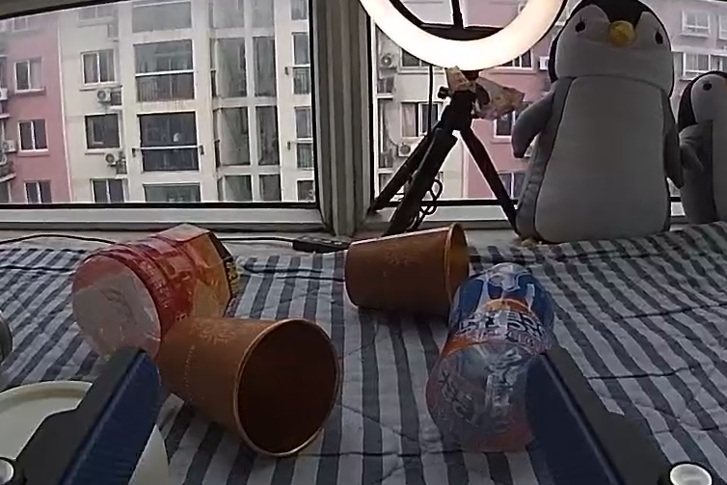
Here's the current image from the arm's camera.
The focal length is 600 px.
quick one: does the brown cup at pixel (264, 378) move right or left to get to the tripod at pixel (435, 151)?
right
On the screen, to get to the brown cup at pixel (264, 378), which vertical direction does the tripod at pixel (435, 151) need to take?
down
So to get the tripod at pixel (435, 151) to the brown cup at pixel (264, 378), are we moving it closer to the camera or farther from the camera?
closer
